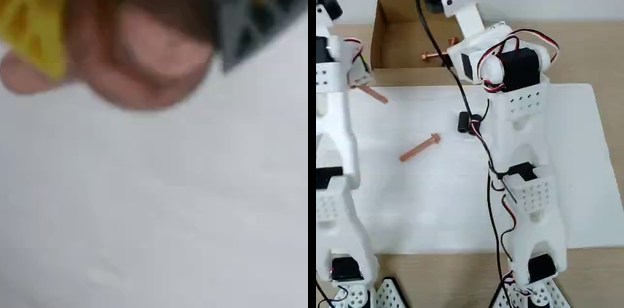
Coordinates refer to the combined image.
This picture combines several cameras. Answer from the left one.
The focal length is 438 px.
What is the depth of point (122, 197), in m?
0.241
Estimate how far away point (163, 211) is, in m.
0.243
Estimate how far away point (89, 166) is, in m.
0.238
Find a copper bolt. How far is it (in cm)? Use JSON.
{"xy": [143, 34], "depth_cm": 8.7}
